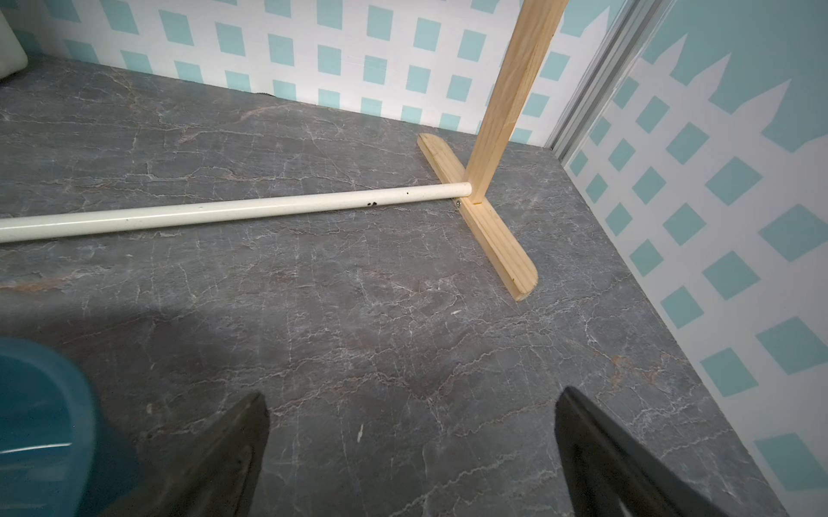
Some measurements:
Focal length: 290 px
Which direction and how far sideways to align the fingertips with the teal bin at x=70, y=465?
Left by 9.9 centimetres.
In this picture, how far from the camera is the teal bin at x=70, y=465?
8.5 centimetres.
